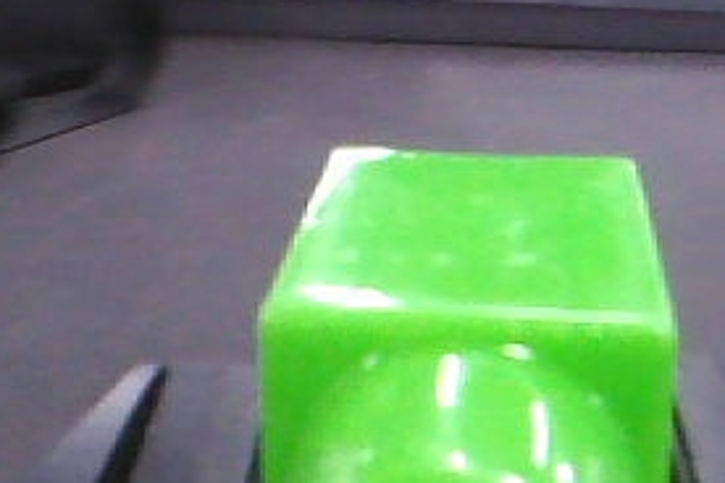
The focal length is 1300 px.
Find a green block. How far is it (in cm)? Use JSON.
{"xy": [468, 329], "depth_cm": 9.6}
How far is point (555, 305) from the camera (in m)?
0.098
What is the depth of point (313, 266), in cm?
10.3
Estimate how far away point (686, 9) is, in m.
1.111
